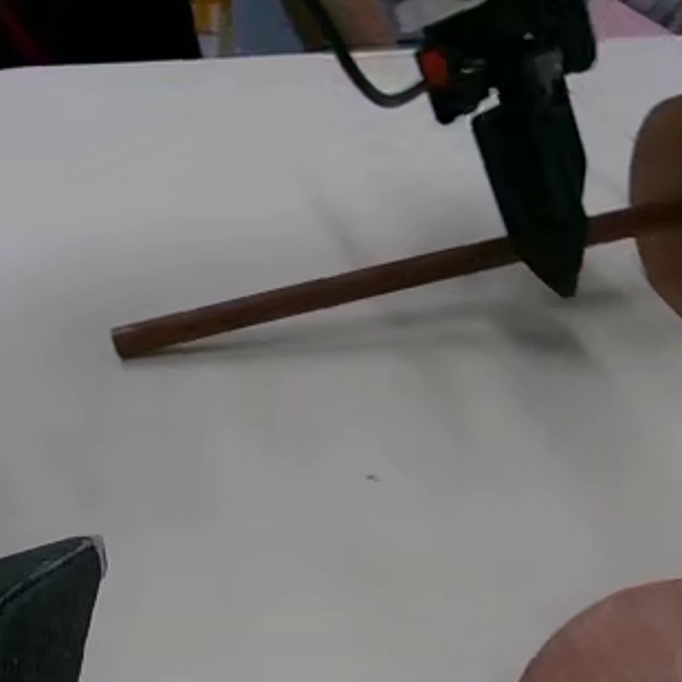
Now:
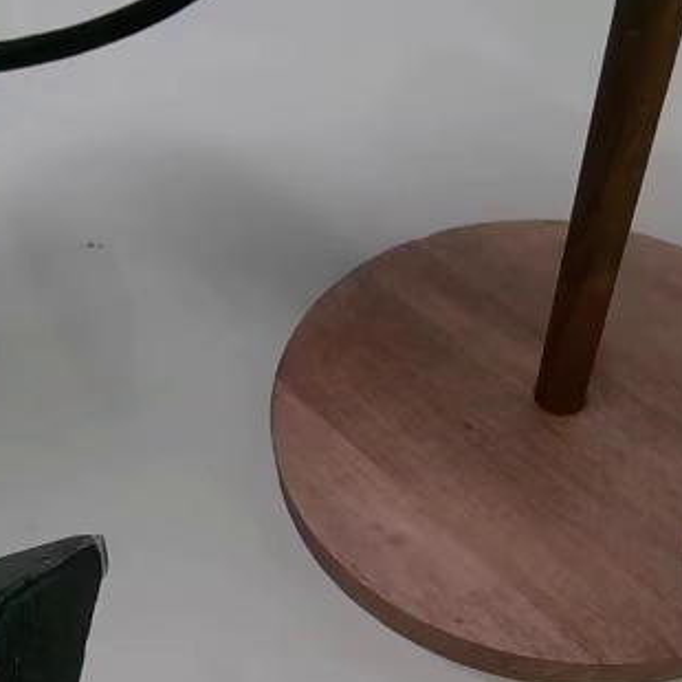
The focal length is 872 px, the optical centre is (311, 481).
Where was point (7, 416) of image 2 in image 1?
[253, 624]
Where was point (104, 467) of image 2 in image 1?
out of view
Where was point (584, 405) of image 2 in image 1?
out of view
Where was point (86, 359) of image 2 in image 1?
[339, 591]
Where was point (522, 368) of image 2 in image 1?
out of view
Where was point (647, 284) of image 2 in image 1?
out of view
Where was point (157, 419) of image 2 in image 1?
[389, 677]
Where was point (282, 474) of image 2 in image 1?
out of view
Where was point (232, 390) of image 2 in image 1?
[468, 672]
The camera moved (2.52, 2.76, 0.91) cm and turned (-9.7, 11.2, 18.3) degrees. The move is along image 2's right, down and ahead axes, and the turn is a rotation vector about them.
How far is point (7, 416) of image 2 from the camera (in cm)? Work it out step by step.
Match in image 1: (253, 624)
Lens distortion: small
With the camera's turn undone = (253, 624) rotated by (9.7, -11.2, -18.3) degrees = (108, 518)
Shift in y = 518 - 416 = 102 px
Pixels from centre = 518 - 481 = 37 px
Depth = (focal length * move down - pixels from centre * move ahead) / shift = (872 * 2.76 - 37 * 0.91) / 102 = (2406.72 - 33.67) / 102 = 2373.05 / 102 = 23.3 cm
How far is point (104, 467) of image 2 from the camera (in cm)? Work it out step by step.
Match in image 1: out of view, so can't triangulate
Depth by eye: about 22.2 cm
